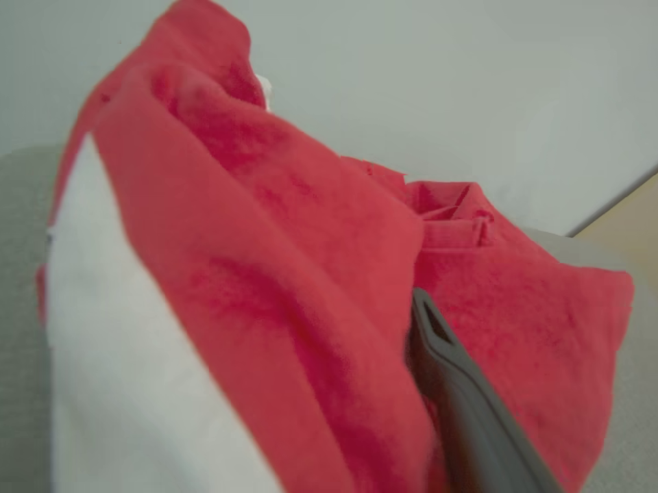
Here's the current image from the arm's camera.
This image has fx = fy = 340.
Question: I want the depth gap: how far behind point (72, 76) is point (518, 55)?
(A) 10.6 in (B) 4.3 in (C) 6.7 in (D) 2.7 in
Answer: B

Question: How far apart are point (402, 128) and point (72, 76) in real space, point to point?
(A) 17.4 in (B) 9.8 in (C) 30.7 in (D) 5.6 in
Answer: A

Question: Compare the depth of point (586, 178) and point (48, 51); which is closer to the camera?
(A) point (586, 178) (B) point (48, 51)
Answer: B

Question: Is point (341, 62) at less than 9 in from the camera?
(A) No (B) Yes
Answer: A

Question: Point (402, 128) vs point (4, 125): is the first one nearer the camera?
(A) No (B) Yes
Answer: A

